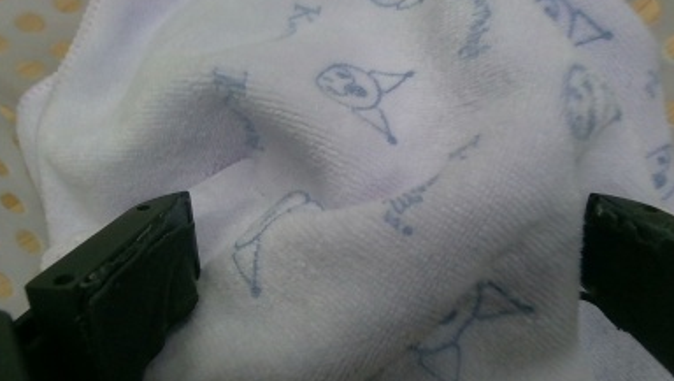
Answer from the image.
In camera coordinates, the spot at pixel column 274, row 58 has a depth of 8.5 centimetres.
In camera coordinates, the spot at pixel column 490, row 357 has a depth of 7.2 centimetres.
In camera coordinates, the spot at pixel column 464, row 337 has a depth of 7.1 centimetres.
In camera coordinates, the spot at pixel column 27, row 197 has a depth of 13.1 centimetres.
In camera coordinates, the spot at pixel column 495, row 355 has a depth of 7.2 centimetres.
